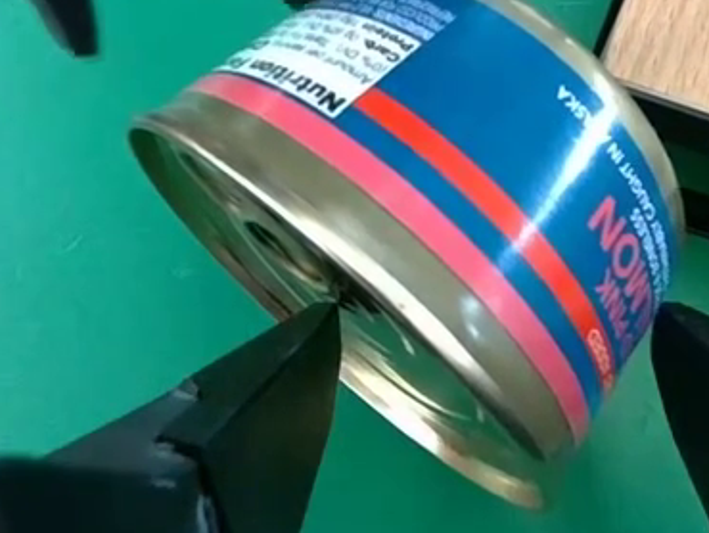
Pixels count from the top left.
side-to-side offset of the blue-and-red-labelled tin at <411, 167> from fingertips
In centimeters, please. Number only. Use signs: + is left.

1.4

